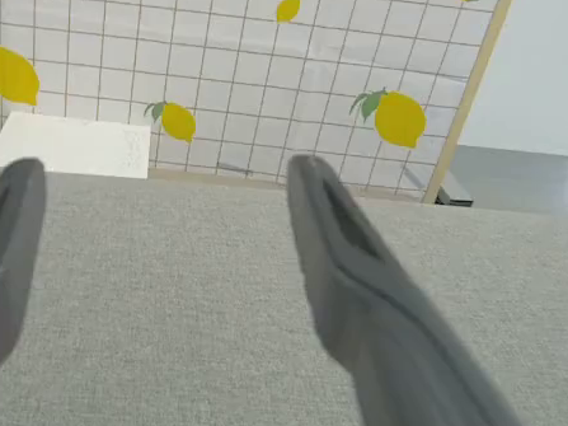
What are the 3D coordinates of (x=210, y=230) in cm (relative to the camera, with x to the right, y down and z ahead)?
(-4.7, 1.1, 39.6)

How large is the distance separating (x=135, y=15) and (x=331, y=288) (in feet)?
2.633

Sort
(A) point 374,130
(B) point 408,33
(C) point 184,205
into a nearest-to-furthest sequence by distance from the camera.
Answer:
(C) point 184,205 → (B) point 408,33 → (A) point 374,130

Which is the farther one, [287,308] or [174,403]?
[287,308]

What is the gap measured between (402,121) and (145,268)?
70.1cm

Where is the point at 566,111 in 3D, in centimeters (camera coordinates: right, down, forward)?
(49.9, -19.0, 123.9)

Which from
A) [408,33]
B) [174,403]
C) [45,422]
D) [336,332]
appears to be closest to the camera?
[336,332]

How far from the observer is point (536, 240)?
476 mm

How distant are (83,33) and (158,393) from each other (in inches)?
26.08

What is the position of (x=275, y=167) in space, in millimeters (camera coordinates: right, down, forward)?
(-16, -73, 992)

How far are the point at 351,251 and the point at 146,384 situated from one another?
0.714 feet

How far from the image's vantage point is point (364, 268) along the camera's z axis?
0.088 meters

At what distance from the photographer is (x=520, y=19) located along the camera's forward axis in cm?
111.2

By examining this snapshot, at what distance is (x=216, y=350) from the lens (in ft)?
1.018

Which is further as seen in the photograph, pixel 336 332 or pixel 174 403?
pixel 174 403

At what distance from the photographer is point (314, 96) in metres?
0.933

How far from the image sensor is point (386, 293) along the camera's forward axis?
0.085m

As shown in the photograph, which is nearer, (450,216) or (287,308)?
(287,308)

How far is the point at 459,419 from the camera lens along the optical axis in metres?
0.071

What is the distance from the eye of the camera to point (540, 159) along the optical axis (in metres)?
1.297

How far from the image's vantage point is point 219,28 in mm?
846

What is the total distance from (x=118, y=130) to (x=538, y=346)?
0.667 metres

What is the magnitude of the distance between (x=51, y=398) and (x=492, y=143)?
1.122 metres
